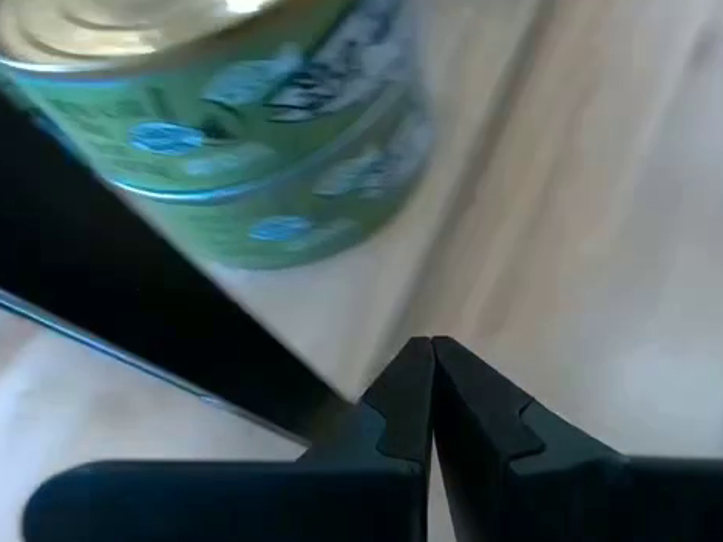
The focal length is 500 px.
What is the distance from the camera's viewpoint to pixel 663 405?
0.13 meters

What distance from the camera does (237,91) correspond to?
115mm

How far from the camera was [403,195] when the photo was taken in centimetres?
17.9

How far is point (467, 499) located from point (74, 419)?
0.15m

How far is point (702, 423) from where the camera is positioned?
126 millimetres

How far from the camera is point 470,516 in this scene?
0.07 meters

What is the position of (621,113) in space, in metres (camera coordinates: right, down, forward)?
(0.098, -0.059, 0.183)

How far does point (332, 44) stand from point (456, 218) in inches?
3.11

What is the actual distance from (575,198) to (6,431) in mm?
211

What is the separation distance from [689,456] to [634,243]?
6.6 centimetres

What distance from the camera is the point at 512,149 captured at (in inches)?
7.36

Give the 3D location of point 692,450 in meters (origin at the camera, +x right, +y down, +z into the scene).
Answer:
(0.086, 0.046, 0.124)

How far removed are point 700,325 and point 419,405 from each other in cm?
11.2

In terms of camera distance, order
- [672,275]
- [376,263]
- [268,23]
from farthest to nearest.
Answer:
[376,263]
[672,275]
[268,23]

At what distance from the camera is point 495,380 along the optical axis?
0.266 ft

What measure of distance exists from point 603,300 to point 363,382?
7.8 centimetres

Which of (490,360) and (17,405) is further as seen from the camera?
(17,405)

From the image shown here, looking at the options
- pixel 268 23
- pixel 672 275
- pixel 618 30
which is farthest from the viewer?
pixel 618 30

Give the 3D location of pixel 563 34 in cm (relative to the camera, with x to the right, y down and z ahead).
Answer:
(8.7, -10.2, 21.1)

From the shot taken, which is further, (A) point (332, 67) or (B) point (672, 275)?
(B) point (672, 275)

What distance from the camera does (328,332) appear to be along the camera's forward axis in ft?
0.55

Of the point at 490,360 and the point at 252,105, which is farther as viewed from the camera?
the point at 490,360

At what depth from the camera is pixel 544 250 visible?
16.2cm
